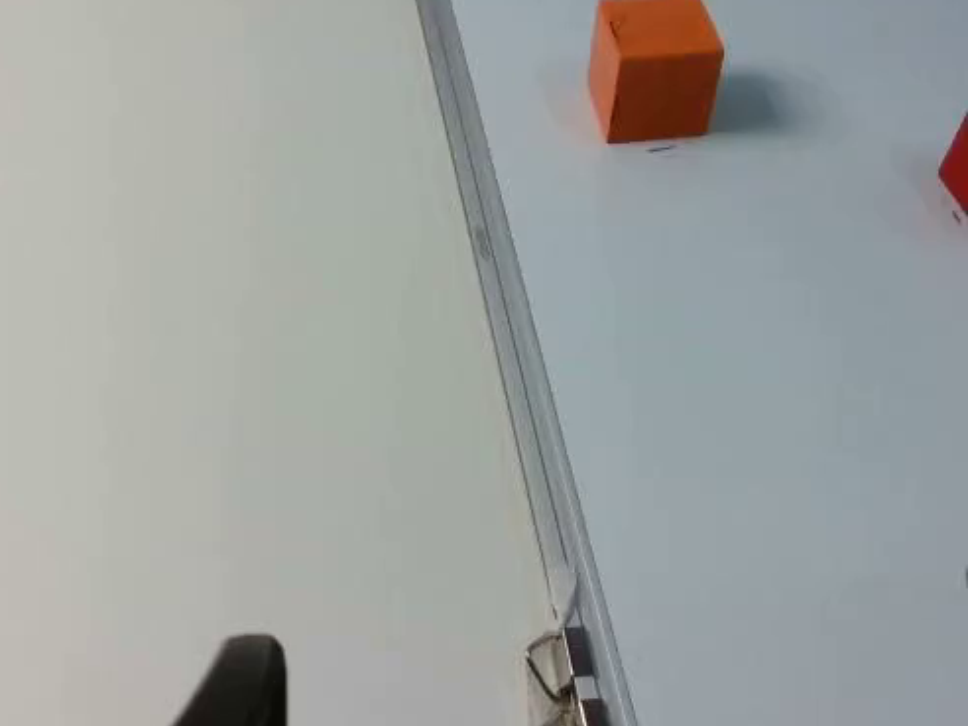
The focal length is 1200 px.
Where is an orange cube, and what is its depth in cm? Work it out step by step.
Position in the image: (656, 67)
Edge pixels: (588, 71), (721, 61)
Apparent size = √((721 - 588)² + (71 - 61)²) = 133 px
Real size ≈ 6.5 cm
Depth = focal length · real size / apparent size = 1200 · 6.5 / 133 = 58.6 cm
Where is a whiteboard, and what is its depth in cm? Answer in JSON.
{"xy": [746, 302], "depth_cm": 52.9}
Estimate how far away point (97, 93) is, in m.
0.648
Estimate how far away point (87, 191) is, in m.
0.596
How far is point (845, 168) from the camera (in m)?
0.585
